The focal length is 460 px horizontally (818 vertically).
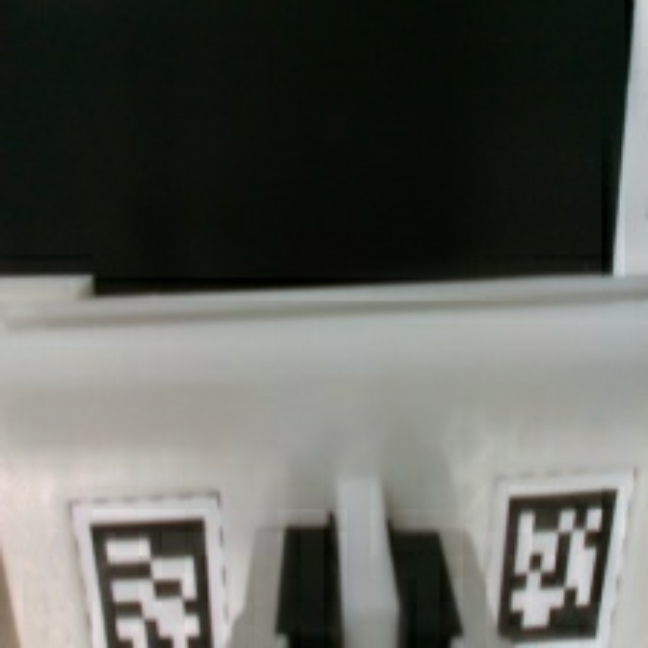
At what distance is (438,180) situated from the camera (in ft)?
0.48

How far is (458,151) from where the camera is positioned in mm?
146

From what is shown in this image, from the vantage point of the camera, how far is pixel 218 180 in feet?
0.46

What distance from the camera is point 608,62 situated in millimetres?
147

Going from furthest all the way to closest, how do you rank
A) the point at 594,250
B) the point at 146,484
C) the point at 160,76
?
the point at 594,250 > the point at 160,76 > the point at 146,484

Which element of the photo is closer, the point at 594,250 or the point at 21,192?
the point at 21,192

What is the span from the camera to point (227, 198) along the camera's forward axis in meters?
0.14

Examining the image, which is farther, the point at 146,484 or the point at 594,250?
the point at 594,250

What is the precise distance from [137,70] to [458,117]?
0.10m

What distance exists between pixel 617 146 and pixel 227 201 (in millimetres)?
128

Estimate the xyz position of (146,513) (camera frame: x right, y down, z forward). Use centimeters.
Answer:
(-4.5, 2.7, 11.3)

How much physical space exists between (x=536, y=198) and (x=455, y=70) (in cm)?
3.7

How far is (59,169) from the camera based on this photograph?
134mm

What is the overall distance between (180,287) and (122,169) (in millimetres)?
26

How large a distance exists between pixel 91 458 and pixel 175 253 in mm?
45

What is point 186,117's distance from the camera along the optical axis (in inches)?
5.33

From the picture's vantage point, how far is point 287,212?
0.14 m

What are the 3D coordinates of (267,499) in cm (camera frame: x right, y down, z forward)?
(-1.5, 2.5, 11.3)

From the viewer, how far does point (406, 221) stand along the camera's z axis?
0.15 m

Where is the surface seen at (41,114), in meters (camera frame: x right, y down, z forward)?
(-0.082, -0.033, 0.130)

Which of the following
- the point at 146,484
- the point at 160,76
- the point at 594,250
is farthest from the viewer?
the point at 594,250

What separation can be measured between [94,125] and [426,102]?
99 millimetres

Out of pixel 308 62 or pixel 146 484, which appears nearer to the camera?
pixel 146 484
